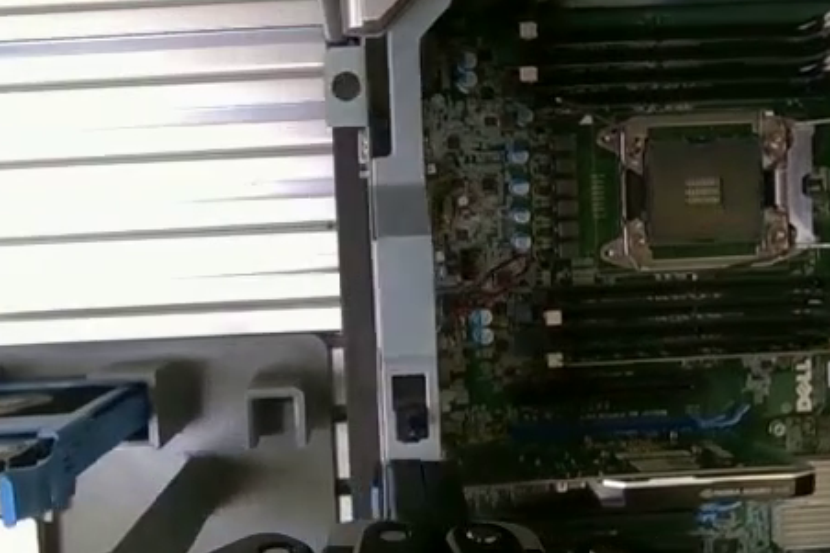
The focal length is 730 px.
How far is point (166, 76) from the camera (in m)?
0.373
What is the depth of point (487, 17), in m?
0.345
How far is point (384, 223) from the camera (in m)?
0.211
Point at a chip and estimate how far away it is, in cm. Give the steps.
Position in the image: (706, 182)
Edge pixels: (647, 191), (762, 191)
Apparent span = 762 - 647 = 115 px
Real span ~ 5.7 cm
Distance = focal length * real span / apparent span = 730 * 5.7 / 115 = 36.2 cm
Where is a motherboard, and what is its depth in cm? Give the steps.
Position in the image: (693, 219)
Edge pixels: (690, 8), (690, 552)
Apparent span = 552 - 8 = 544 px
Real span ~ 27.0 cm
Distance = focal length * real span / apparent span = 730 * 27.0 / 544 = 36.2 cm
